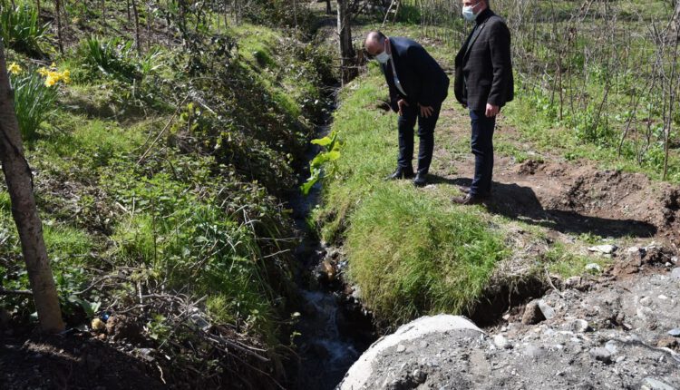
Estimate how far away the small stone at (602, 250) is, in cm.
423.8
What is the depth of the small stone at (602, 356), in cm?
305.3
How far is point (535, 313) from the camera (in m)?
3.840
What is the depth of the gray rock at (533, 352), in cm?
316.6
